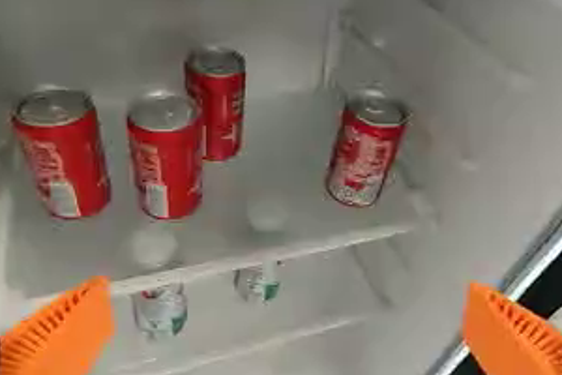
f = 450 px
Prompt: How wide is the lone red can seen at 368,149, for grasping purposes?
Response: I'd say 5.3 cm.

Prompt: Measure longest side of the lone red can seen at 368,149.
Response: Maybe 11.1 cm.

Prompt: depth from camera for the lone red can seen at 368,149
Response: Estimated at 39.1 cm.

